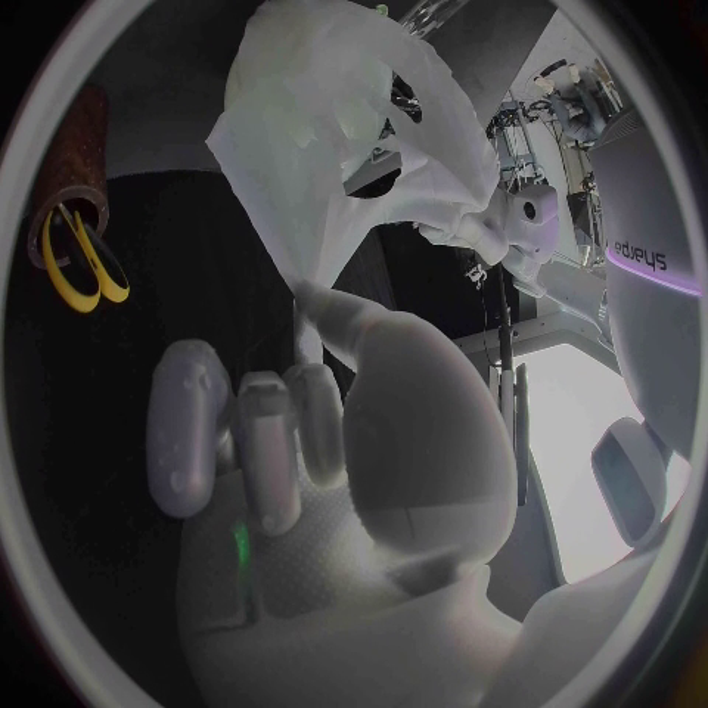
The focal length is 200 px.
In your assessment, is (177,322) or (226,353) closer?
(177,322)

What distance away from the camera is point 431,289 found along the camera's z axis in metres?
2.39

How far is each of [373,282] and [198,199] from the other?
162.8 cm

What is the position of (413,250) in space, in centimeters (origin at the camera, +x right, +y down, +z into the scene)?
(80.7, -102.6, 226.0)

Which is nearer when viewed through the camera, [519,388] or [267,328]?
[519,388]

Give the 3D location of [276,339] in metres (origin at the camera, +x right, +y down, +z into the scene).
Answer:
(-0.278, -0.042, 0.743)

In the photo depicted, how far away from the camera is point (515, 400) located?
0.50 metres

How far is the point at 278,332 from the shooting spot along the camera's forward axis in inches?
29.66

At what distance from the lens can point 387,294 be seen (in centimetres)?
227.5

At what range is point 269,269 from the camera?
72.8 centimetres

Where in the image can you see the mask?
(332, 139)

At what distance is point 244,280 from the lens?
2.023 ft

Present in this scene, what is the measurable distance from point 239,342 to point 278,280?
0.28 meters

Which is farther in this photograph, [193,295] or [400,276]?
[400,276]

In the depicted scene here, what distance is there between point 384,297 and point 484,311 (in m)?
1.33

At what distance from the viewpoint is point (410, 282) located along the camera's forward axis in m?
2.45

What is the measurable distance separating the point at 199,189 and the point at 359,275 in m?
1.27

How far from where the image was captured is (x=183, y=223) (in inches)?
16.19
